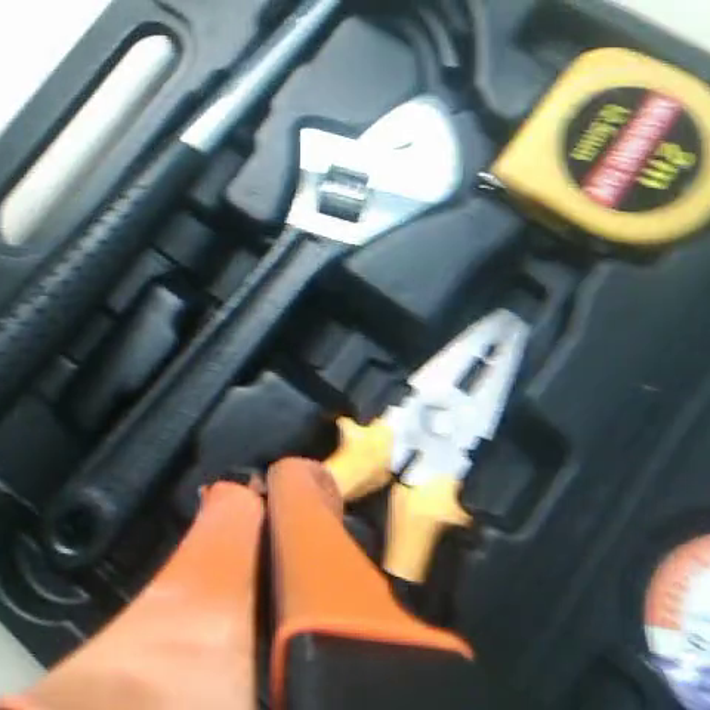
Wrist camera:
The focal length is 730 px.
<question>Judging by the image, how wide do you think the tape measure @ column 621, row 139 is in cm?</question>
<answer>~6.0 centimetres</answer>
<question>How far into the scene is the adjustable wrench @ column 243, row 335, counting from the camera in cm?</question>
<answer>~22.8 centimetres</answer>
